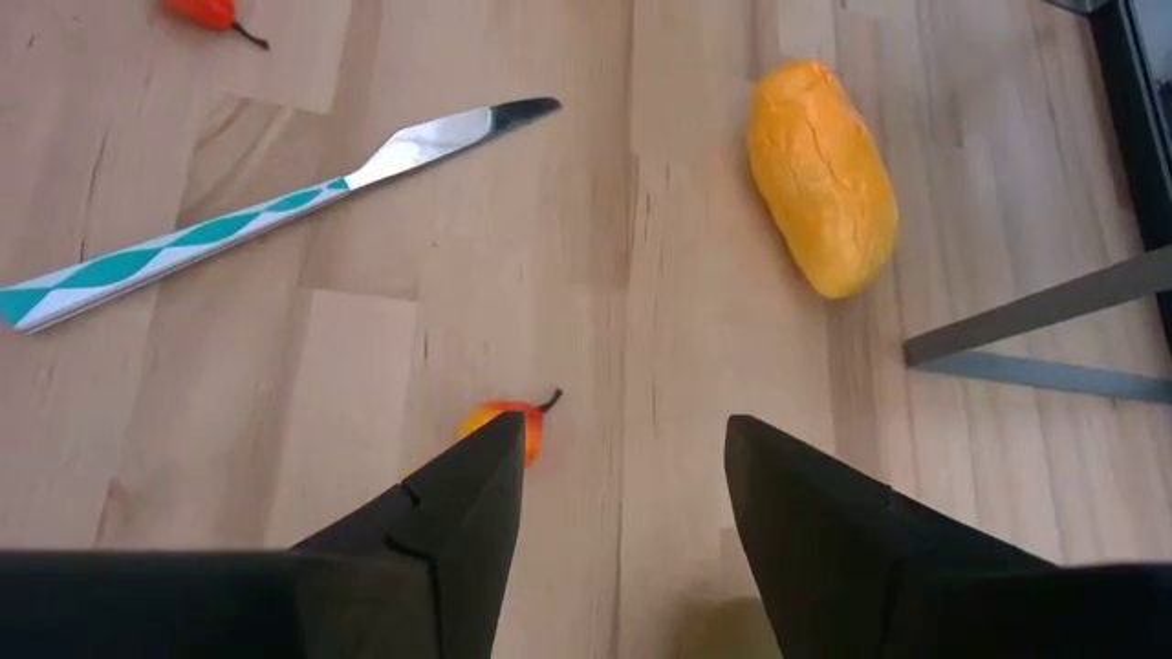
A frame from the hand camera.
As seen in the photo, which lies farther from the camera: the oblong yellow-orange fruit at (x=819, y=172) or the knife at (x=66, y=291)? oblong yellow-orange fruit
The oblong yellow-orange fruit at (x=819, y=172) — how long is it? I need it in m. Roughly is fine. 0.11
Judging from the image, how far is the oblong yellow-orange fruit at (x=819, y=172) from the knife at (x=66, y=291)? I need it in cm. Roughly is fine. 30
